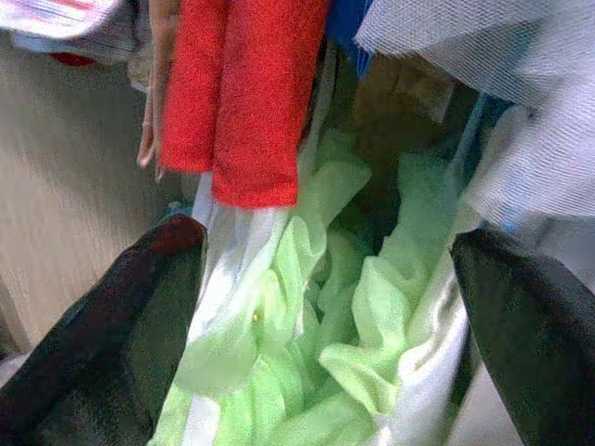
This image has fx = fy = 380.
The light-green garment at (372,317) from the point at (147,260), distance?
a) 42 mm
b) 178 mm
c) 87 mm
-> b
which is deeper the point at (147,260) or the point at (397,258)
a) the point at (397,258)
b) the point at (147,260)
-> a
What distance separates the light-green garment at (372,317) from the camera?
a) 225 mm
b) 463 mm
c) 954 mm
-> a
